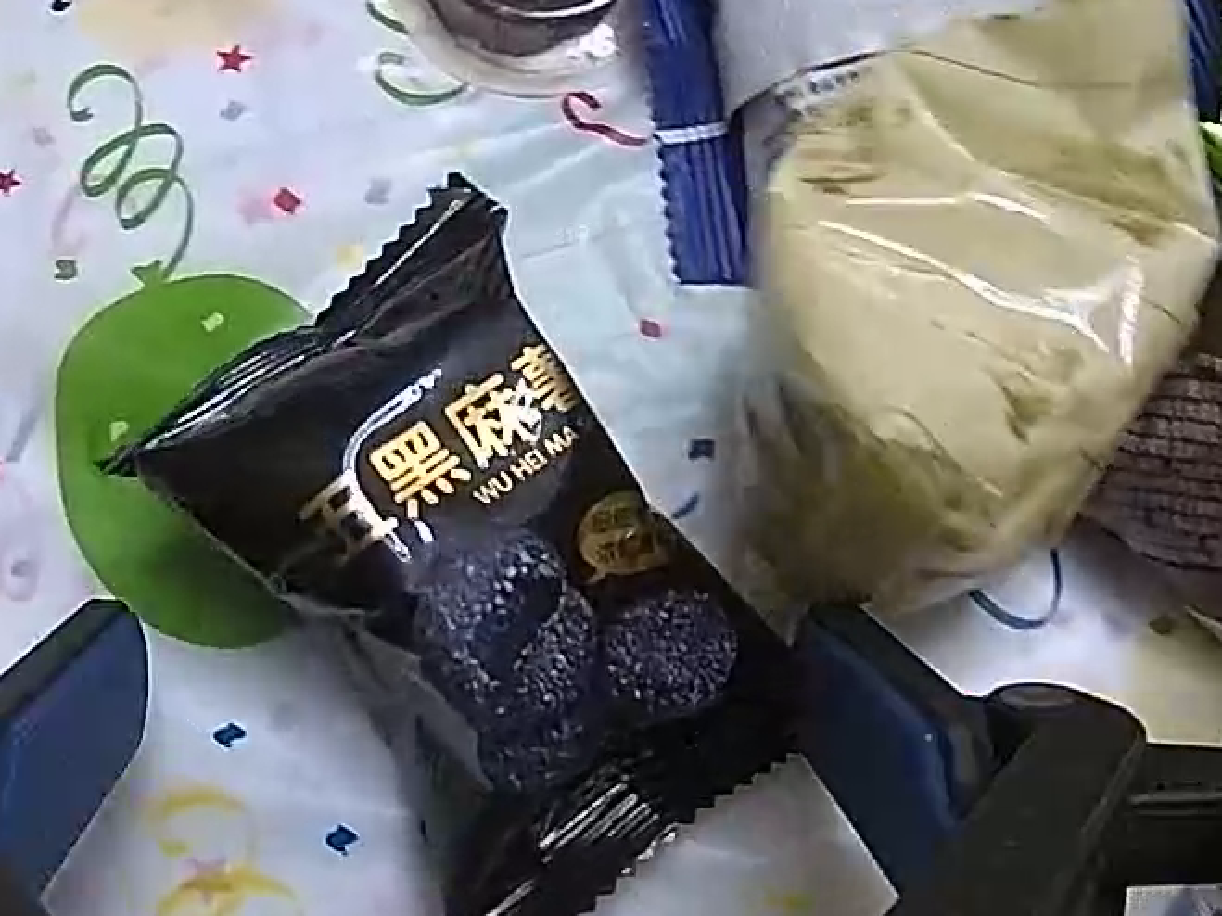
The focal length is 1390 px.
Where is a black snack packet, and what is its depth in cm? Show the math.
Position in the image: (408, 468)
Edges: (298, 330), (654, 846)
Apparent size = sqrt((654 - 298)**2 + (846 - 330)**2) = 627 px
Physical size ~ 6.8 cm
Distance = focal length * physical size / apparent size = 1390 * 6.8 / 627 = 15.1 cm
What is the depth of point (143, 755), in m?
0.165
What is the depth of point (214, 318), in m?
0.190
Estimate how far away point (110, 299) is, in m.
0.192
